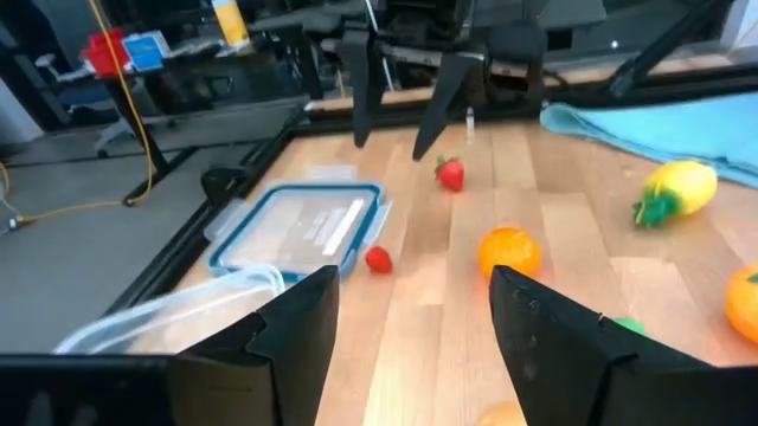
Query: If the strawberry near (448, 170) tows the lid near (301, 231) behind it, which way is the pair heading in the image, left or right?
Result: right
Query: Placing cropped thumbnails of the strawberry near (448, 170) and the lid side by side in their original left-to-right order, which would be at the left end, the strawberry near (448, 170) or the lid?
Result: the lid
